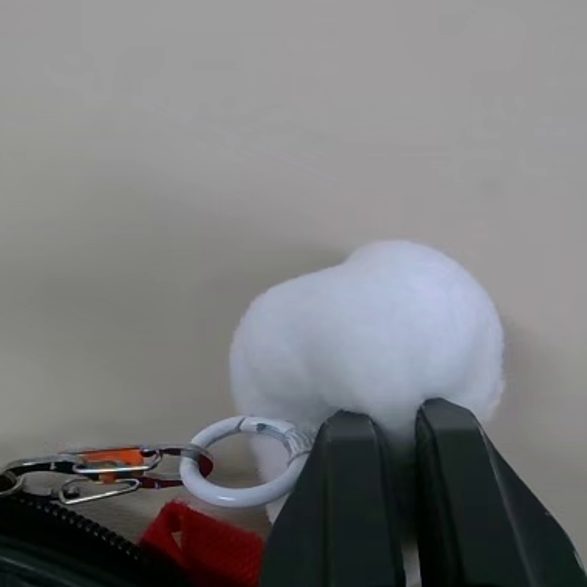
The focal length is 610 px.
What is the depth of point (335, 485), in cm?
7.0
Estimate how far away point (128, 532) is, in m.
0.107
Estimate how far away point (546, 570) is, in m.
0.062
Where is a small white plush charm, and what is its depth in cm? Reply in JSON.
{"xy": [390, 329], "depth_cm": 9.0}
